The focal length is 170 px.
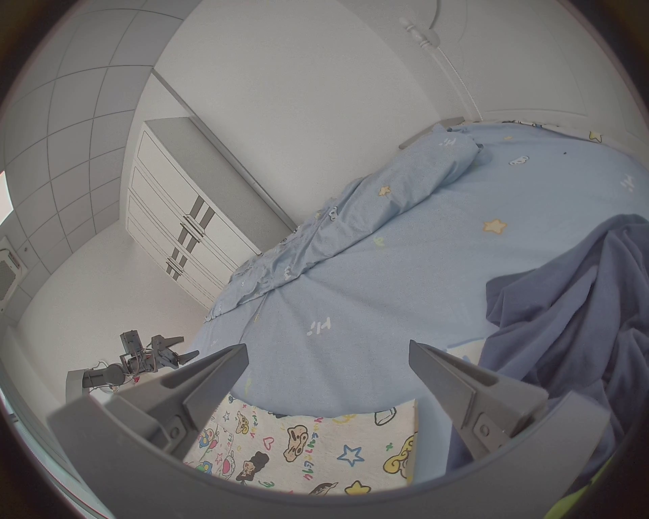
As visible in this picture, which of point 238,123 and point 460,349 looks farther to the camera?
point 238,123

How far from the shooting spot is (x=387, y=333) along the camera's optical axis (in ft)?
0.670

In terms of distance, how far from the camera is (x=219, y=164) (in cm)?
127.5

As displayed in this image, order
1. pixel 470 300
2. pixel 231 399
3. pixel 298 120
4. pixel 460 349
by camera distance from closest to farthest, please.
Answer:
1. pixel 460 349
2. pixel 470 300
3. pixel 231 399
4. pixel 298 120

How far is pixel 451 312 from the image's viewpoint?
0.541 feet

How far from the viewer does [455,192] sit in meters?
0.304

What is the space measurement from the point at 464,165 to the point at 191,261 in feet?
6.907

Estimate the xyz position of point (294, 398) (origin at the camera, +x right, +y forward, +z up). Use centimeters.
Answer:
(-4.2, 21.1, -20.0)

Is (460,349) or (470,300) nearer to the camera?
(460,349)

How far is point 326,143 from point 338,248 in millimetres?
1137

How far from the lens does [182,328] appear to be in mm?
2209

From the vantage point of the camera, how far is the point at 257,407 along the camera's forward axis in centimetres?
23.1

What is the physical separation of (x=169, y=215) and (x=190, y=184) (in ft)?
1.539

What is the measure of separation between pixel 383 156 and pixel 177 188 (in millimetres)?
1622

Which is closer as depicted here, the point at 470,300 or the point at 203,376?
the point at 203,376

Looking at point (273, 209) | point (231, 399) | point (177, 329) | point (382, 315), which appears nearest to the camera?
point (382, 315)

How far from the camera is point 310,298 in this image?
0.390m

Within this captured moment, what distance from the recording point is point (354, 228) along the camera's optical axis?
446 millimetres

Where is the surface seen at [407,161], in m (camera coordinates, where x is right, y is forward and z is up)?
(0.235, 0.422, 0.275)

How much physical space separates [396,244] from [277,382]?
33.3cm

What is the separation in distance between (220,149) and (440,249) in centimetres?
184.9

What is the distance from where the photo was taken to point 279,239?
4.943ft

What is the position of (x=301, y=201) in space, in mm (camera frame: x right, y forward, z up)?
(-205, 1538, 531)
